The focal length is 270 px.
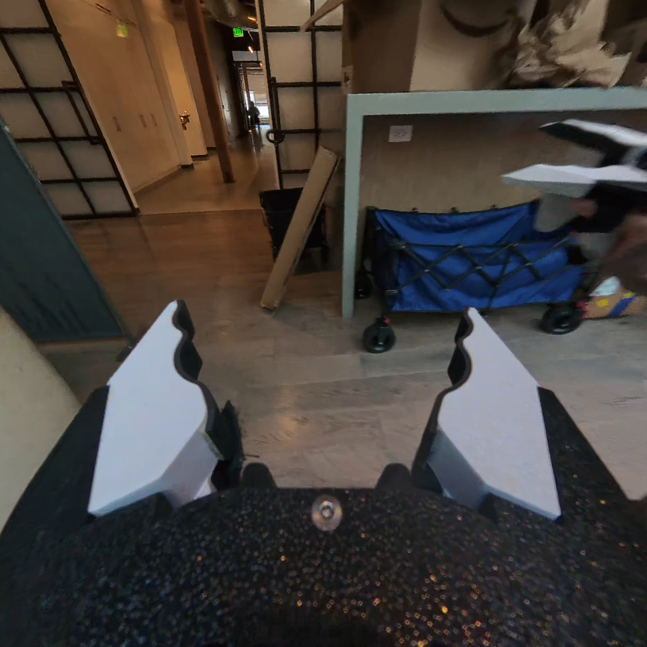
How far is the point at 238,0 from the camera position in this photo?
4.304 meters

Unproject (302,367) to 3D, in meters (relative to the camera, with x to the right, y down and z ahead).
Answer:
(-0.109, 0.225, 1.403)

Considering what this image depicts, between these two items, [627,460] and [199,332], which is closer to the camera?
[627,460]

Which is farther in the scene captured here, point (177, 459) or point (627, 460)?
point (627, 460)

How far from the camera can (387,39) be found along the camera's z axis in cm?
116.0

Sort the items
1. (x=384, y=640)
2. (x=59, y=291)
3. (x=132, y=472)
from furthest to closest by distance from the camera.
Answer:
(x=59, y=291)
(x=132, y=472)
(x=384, y=640)

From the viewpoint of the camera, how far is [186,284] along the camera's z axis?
2090 mm

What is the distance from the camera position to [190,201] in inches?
158.26

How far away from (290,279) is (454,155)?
1288 mm

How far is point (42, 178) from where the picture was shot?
3.138m

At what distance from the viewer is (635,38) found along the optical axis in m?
1.092

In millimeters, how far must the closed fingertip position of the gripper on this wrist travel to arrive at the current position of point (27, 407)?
563

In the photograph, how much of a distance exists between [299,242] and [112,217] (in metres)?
3.362

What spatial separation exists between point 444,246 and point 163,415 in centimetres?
129.3

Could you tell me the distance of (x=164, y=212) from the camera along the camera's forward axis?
3558 mm

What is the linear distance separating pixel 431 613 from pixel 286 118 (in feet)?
12.500

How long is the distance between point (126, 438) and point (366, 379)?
4.300 feet

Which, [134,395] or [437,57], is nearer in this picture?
[134,395]

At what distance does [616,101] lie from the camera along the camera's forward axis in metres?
1.106

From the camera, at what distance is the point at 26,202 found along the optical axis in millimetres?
1106

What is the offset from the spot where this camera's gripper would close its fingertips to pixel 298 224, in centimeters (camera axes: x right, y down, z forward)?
(-13.4, -51.3, 129.3)

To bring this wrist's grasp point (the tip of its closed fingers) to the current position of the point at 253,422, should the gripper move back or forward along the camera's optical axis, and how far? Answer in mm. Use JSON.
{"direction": "forward", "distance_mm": 1010}

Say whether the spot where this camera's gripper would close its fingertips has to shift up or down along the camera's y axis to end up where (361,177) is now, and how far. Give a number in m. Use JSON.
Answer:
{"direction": "up", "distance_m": 0.779}

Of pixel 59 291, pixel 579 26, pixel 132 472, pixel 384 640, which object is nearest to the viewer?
pixel 384 640

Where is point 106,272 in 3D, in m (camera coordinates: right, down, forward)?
(-1.830, -0.433, 2.288)

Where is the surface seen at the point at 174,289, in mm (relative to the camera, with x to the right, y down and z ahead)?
(-1118, -257, 2040)

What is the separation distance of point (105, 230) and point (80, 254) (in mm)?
2391
